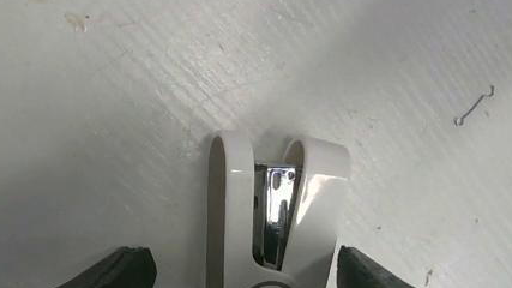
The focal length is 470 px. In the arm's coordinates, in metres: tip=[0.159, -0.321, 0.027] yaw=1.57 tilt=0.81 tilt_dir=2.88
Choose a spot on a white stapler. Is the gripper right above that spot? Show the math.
White stapler: at (269, 256)
Going straight down, the gripper lands at: (239, 257)
Error right in the image ≈ 0.007 m
Error up in the image ≈ 0.002 m
Image right, in the arm's axes = (cos(yaw), sin(yaw)) = (cos(1.57), sin(1.57)) = (0.001, 1.000)
Image up, in the arm's axes = (-sin(yaw), cos(yaw)) = (-1.000, 0.001)
Move = error right × image right + error up × image up = 0.007 × (0.001, 1.000) + 0.002 × (-1.000, 0.001) = (-0.002, 0.007) m
New position = tip + move = (0.159, -0.321) + (-0.002, 0.007) = (0.157, -0.314) m
Distance to move = √((-0.002)² + 0.007²) = 0.007 m
Lined up (within 0.02 m)? 0.007 < 0.02, so yes
